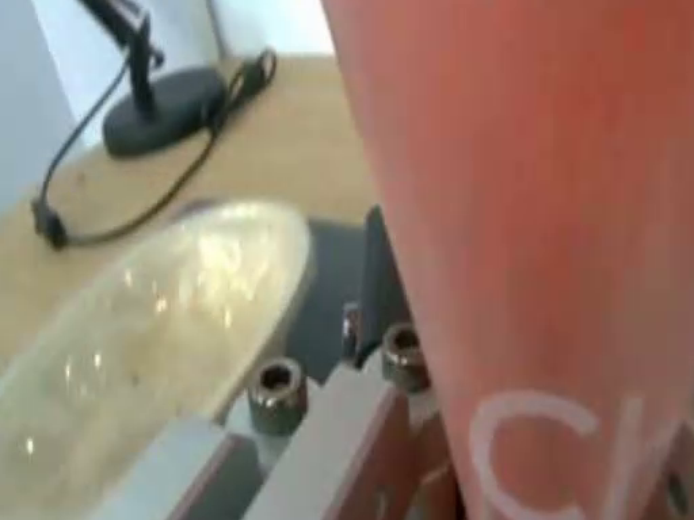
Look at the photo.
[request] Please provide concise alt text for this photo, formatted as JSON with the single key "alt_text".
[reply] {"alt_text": "Close view past metal gripper parts and a large reddish object with white lettering, with a pale oval dish and a stand with a cable on a tabletop behind."}
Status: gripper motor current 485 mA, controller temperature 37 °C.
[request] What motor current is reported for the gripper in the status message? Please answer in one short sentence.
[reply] The reported gripper motor current is 485 mA.
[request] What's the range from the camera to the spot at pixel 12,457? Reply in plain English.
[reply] From the viewpoint of this photo, the spot at pixel 12,457 is 0.318 m away.
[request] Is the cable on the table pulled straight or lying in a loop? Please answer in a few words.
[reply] Lying in a loop.
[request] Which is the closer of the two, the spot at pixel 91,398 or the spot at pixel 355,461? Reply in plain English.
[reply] Of the spot at pixel 355,461 and the spot at pixel 91,398, the one nearer the lens is the spot at pixel 355,461.
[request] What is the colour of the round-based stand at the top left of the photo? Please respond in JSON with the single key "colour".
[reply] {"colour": "black"}
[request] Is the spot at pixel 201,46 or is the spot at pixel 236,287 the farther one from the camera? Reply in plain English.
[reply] Comparing the spot at pixel 201,46 with the spot at pixel 236,287, the object at greater depth is the spot at pixel 201,46.
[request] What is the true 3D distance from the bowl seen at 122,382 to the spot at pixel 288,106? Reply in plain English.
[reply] A string stretched from the bowl seen at 122,382 to the spot at pixel 288,106 would measure 0.401 m.
